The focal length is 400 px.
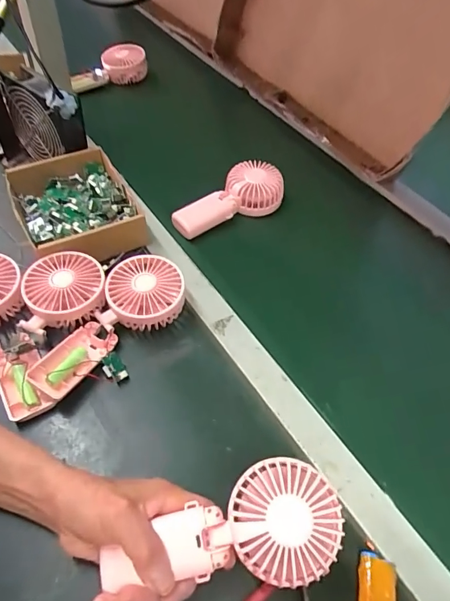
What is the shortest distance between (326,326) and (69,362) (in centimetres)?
38.6

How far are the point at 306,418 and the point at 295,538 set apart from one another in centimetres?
13.9

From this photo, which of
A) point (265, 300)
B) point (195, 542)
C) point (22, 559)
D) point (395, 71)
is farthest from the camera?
point (395, 71)

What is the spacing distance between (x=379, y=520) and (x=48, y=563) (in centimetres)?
29.3

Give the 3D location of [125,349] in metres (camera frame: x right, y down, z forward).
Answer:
(-0.110, 0.054, 0.448)

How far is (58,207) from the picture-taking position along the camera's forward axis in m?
0.535

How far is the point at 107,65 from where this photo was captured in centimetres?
79.8

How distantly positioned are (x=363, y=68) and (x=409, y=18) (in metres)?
0.141

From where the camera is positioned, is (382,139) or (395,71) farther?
(382,139)

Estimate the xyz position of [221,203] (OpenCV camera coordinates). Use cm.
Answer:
(-0.5, -14.1, 58.4)

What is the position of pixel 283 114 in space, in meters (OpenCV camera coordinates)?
(0.113, -0.355, 0.772)

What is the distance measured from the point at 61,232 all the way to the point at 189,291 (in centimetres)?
17.5

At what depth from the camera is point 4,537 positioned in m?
0.341

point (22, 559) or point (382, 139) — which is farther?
point (382, 139)

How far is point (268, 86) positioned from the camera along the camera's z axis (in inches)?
31.61

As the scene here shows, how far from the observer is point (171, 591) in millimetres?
285

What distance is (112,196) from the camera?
547mm

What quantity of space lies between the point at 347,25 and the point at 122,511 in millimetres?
1027

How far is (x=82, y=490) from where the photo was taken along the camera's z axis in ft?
1.004

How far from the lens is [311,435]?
408 millimetres

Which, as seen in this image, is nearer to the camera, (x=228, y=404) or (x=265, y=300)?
(x=228, y=404)

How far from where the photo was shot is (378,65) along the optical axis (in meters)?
1.072

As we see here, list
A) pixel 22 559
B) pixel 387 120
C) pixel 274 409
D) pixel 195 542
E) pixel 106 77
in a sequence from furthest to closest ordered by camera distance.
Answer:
pixel 387 120
pixel 106 77
pixel 274 409
pixel 22 559
pixel 195 542
